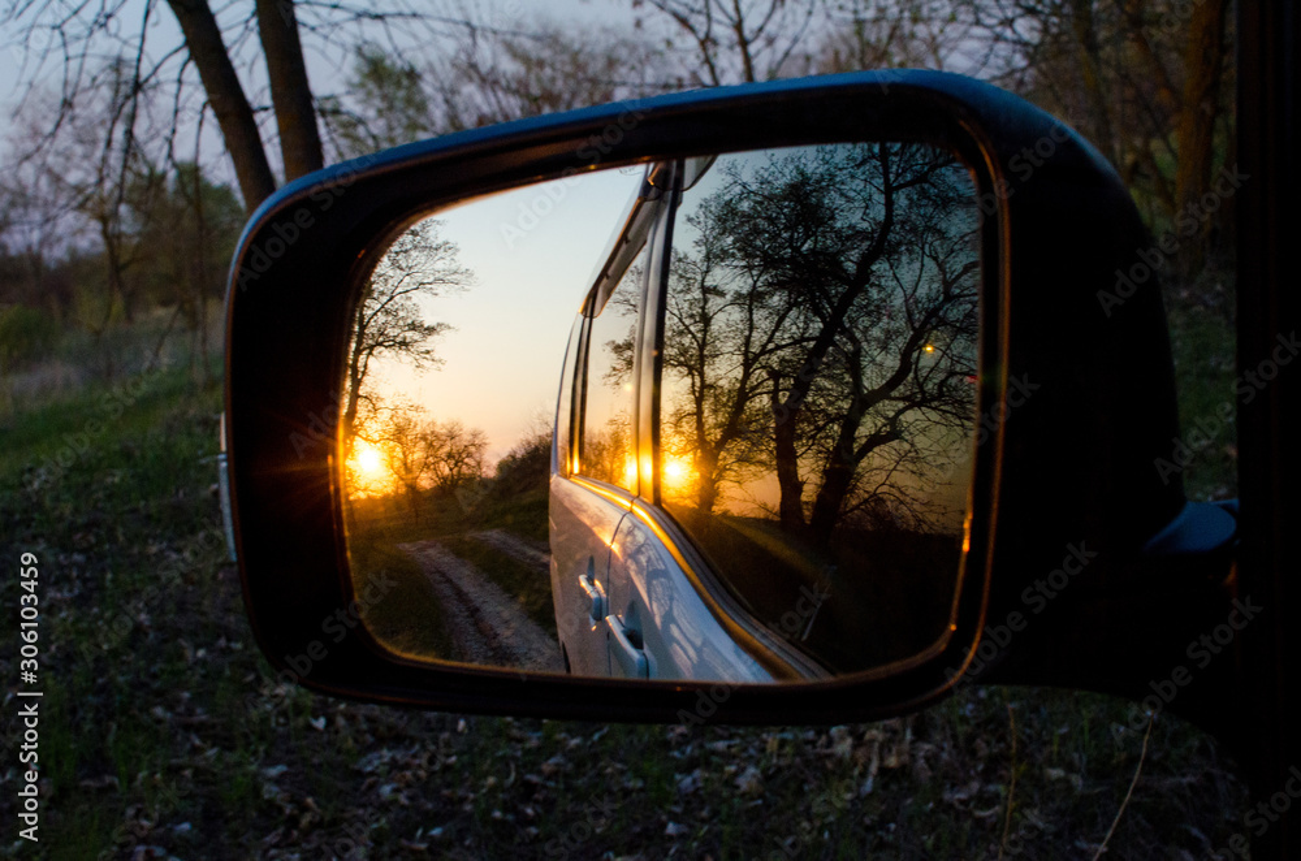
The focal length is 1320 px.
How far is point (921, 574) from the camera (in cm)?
37.0
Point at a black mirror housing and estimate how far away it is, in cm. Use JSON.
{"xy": [1029, 392], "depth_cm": 32.5}
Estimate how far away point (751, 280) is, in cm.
41.8
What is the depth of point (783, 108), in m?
0.354
